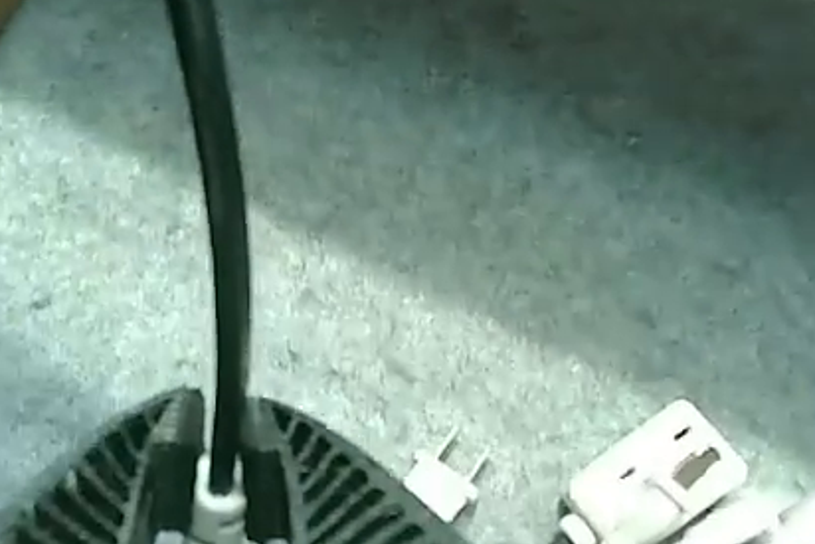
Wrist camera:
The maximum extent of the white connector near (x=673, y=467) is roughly 5.5 centimeters.
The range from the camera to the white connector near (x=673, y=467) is 26.7 centimeters.
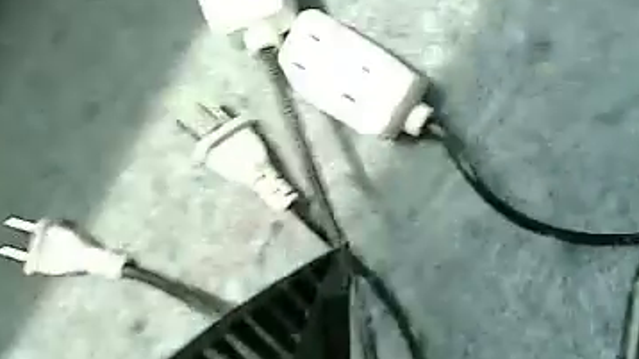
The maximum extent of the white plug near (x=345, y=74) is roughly 5.7 centimeters.
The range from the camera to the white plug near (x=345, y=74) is 28.5 centimeters.
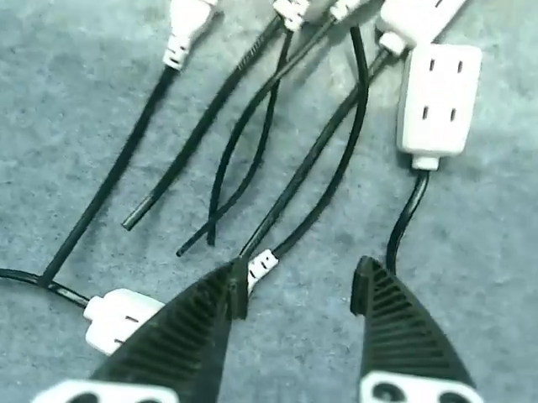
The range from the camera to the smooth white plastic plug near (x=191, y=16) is 18.1 centimeters.
